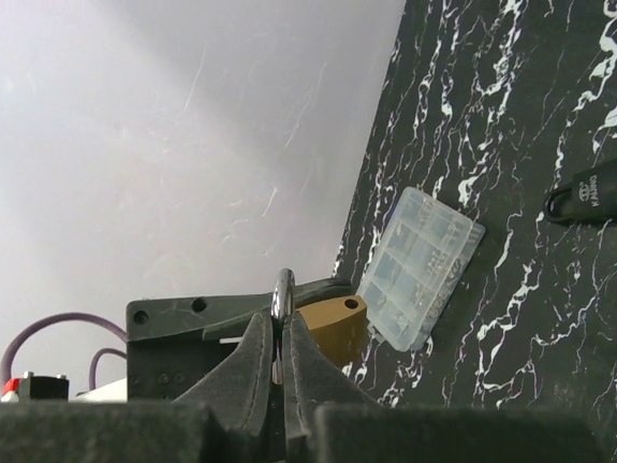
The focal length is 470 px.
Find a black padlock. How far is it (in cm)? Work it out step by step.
Location: (598, 199)
Edges: (588, 170), (592, 221)
Size in the image = √((592 - 588)² + (221 - 170)²) = 51 px
Real size ≈ 5.2 cm
Depth = focal length × real size / size in the image = 470 × 5.2 / 51 = 47.9 cm
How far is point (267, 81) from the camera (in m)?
0.779
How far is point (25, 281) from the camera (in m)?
0.706
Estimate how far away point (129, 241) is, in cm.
75.5
